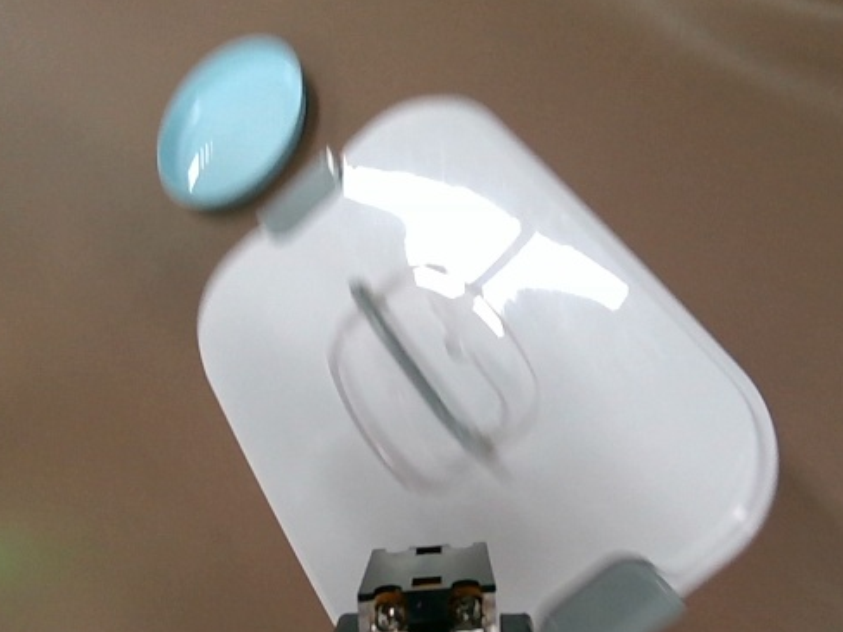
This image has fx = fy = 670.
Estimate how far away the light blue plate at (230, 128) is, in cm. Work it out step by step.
Physical size ≈ 19.3 cm
Opposite edges: (191, 206), (275, 38)
Apparent size = √((275 − 191)² + (206 − 38)²) = 188 px
Depth = focal length × physical size ÷ apparent size = 670 × 19.3 ÷ 188 = 68.8 cm
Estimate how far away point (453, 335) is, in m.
0.357
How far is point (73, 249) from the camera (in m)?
0.734
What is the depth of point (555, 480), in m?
0.317
